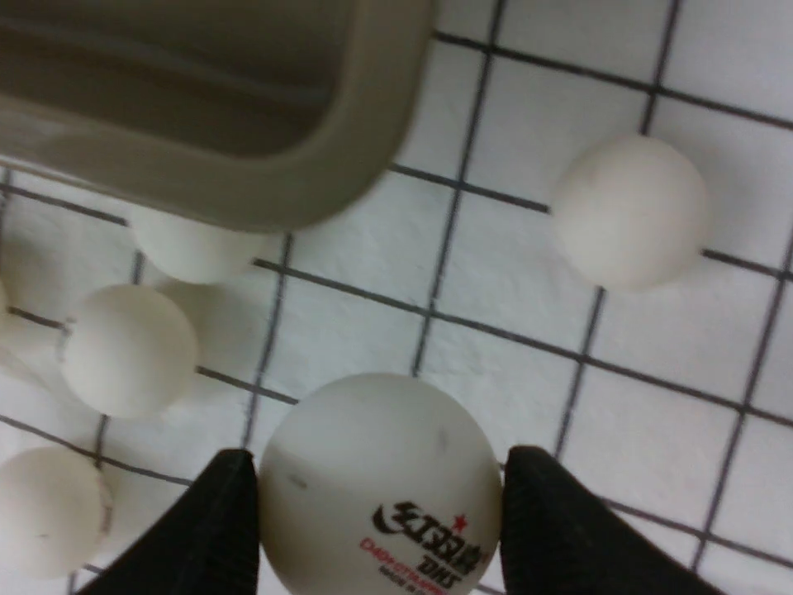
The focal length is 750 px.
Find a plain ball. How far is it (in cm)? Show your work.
Position in the image: (629, 207)
Endpoints: (608, 141), (655, 284)
Size in the image = √((655 − 608)² + (284 − 141)²) = 151 px
True size ≈ 4.0 cm
Depth = focal length × true size ÷ size in the image = 750 × 4.0 ÷ 151 = 19.9 cm
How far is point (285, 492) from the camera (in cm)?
10.8
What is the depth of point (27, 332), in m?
0.26
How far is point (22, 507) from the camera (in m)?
0.23
